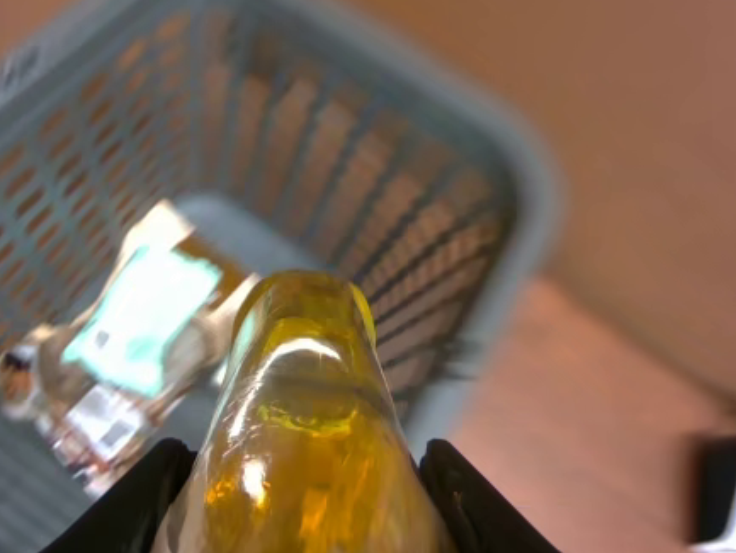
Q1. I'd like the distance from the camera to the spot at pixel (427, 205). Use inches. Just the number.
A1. 16.4

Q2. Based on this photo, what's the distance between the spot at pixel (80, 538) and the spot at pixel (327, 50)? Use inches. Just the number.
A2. 13.7

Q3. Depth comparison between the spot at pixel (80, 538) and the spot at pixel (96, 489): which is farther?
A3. spot at pixel (96, 489)

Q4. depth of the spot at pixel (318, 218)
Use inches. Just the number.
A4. 19.6

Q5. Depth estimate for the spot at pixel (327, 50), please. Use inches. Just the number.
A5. 14.0

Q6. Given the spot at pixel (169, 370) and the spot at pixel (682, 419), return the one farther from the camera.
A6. spot at pixel (682, 419)

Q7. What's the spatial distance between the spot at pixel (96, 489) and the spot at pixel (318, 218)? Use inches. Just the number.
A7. 11.4

